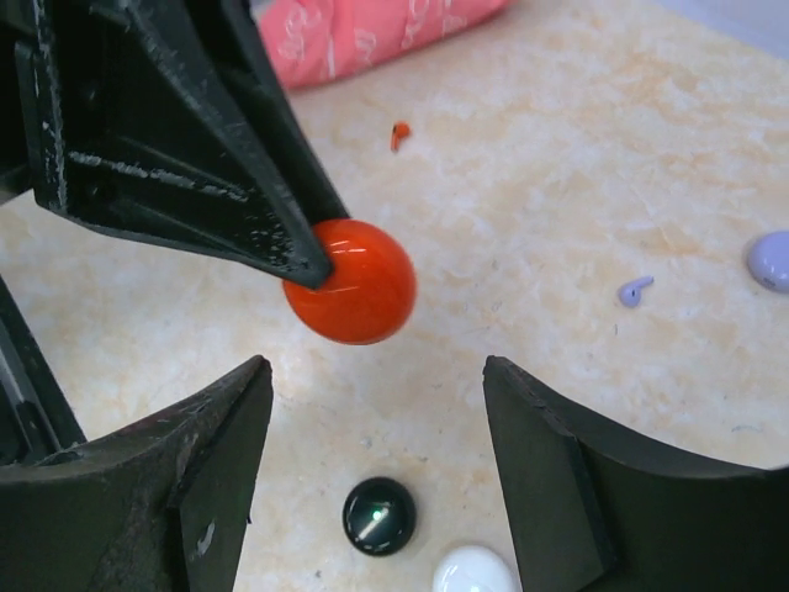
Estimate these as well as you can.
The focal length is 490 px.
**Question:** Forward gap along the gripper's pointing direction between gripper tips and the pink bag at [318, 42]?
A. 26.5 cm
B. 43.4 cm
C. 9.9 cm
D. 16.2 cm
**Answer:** B

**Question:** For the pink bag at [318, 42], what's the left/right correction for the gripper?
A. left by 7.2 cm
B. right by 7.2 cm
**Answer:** A

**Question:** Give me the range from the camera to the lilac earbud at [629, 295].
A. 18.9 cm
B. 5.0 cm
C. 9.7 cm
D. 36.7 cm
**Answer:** D

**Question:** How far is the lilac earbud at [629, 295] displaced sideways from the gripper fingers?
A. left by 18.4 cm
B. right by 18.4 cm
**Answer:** B

